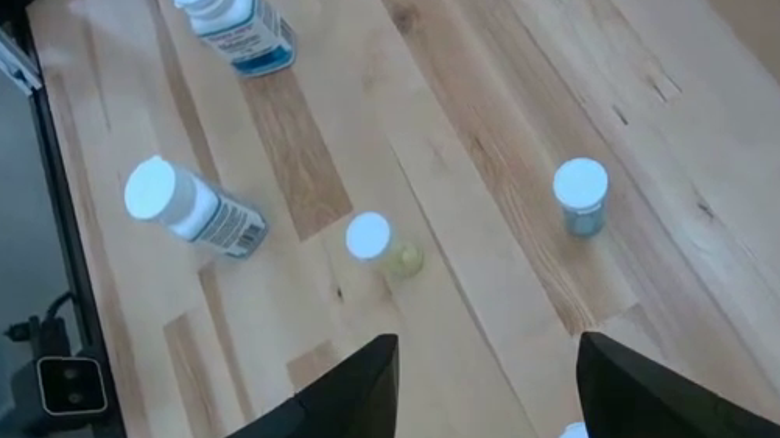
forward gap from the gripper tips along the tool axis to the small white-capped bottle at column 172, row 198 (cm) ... 20.1
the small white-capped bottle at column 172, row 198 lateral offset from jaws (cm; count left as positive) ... 17.3
